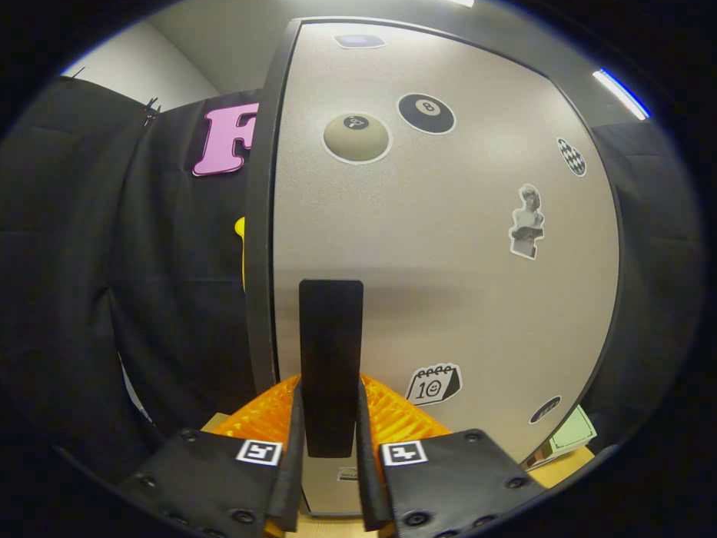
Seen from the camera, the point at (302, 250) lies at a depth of 5.7 in.
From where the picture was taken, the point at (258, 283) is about 5.5 in away.
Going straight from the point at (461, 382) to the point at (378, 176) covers 7.0 in.
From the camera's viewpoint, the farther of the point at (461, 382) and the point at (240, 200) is the point at (240, 200).
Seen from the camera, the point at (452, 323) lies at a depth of 6.0 in.
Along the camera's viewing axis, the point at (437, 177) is 6.1 in out.
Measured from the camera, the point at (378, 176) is 5.8 in away.
